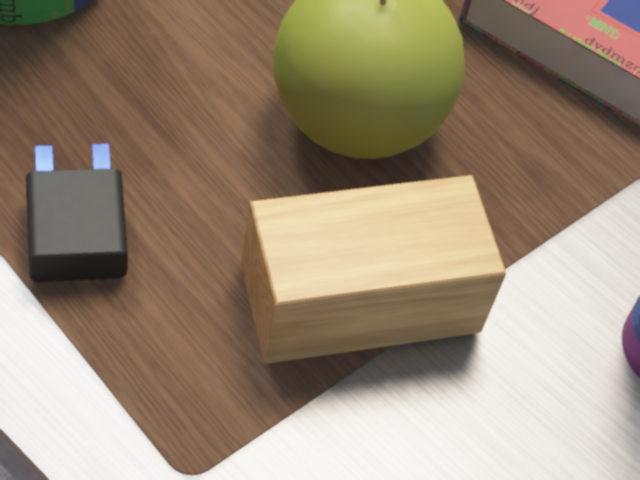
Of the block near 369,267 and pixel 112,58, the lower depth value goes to the block near 369,267.
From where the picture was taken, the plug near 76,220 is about 56 centimeters away.
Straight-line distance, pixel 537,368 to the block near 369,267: 9 centimeters.
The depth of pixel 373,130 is 57 centimeters.
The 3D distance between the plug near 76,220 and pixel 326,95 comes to 11 centimeters.
